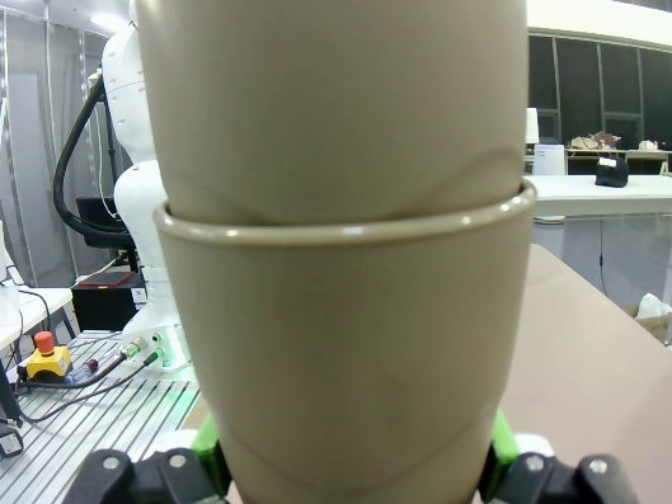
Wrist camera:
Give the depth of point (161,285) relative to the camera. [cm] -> Around 80.0 cm.
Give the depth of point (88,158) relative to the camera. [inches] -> Around 169.4 in.
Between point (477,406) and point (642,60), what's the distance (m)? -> Around 6.948 m.
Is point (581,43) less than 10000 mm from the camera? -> Yes.
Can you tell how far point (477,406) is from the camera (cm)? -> Around 8.2 cm.
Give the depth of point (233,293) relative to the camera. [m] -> Around 0.069 m.
